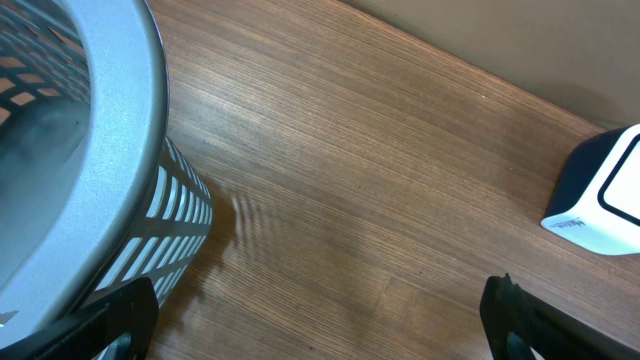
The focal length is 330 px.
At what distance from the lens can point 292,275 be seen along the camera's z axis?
1.157 ft

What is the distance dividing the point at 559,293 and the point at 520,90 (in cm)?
24.8

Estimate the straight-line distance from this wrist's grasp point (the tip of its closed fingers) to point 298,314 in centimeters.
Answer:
27.4

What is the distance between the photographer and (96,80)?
87mm

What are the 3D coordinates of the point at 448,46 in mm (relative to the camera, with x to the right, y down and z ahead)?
(165, -173, 415)

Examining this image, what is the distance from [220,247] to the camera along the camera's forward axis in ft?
1.160

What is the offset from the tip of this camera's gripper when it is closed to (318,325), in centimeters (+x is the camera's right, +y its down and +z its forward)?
(-0.1, 12.1, 24.9)

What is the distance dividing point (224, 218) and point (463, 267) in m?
0.274

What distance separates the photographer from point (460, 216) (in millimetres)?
375

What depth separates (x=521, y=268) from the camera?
36.7 centimetres

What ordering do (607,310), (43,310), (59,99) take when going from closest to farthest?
(43,310)
(59,99)
(607,310)

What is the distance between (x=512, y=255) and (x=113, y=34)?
1.361ft

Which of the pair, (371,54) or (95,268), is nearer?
(95,268)

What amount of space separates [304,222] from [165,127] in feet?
0.924

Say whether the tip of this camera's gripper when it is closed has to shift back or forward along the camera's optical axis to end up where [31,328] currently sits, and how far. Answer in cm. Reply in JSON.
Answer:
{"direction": "back", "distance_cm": 2.3}

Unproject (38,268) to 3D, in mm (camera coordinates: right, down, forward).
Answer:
(-66, 21, 75)

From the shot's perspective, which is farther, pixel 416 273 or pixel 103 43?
pixel 416 273

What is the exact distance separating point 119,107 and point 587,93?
19.04 inches

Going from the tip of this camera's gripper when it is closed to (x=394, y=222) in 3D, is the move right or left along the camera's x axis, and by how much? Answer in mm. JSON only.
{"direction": "right", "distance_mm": 85}

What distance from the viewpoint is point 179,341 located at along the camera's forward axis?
1.094 feet

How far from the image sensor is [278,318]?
34.3 centimetres

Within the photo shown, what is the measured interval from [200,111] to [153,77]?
1.023ft

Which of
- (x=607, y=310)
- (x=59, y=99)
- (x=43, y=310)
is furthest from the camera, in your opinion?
(x=607, y=310)

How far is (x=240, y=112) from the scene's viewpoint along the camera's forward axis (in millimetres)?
383

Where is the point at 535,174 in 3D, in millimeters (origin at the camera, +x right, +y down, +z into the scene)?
(261, -8, 389)

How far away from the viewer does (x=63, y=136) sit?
33.9cm
